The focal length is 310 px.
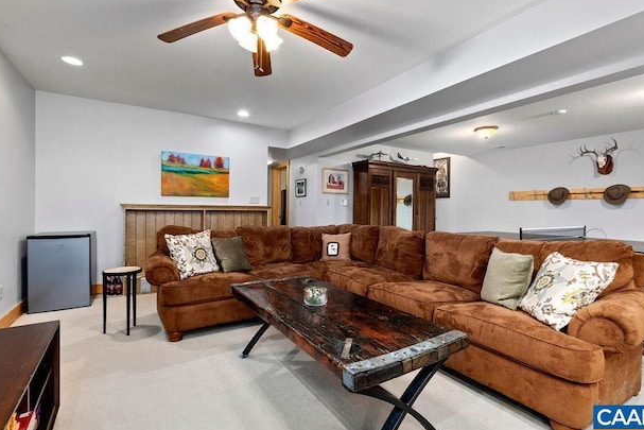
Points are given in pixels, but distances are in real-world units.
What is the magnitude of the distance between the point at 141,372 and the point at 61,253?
2123mm

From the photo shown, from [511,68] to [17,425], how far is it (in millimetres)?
3321

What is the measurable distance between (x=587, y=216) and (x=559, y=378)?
4.88m

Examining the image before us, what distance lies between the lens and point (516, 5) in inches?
80.5

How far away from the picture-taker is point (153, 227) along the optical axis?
428cm

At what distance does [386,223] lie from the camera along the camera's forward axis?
5358 mm

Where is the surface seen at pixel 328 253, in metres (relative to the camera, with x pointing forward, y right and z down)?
(3.84, 0.08, 0.47)

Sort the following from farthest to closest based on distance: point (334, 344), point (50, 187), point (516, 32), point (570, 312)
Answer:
point (50, 187) → point (516, 32) → point (570, 312) → point (334, 344)

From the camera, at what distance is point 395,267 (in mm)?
3244

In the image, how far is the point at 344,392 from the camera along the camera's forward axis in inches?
74.1

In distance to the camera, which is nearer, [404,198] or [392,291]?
[392,291]

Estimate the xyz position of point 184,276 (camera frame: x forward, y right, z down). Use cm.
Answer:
(280, -122, 54)

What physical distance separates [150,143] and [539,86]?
4519 millimetres

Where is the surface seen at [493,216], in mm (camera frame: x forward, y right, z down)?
(6466, 3575, 20)

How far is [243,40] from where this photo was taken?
202cm

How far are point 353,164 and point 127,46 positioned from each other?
360cm

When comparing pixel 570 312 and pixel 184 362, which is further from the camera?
pixel 184 362

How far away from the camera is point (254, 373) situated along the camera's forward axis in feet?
6.86

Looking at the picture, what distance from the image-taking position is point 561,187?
5377 millimetres

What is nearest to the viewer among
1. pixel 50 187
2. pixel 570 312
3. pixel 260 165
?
pixel 570 312

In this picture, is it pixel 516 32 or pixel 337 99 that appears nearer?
pixel 516 32

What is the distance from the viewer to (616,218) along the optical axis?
15.7ft

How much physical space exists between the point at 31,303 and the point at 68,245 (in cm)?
64
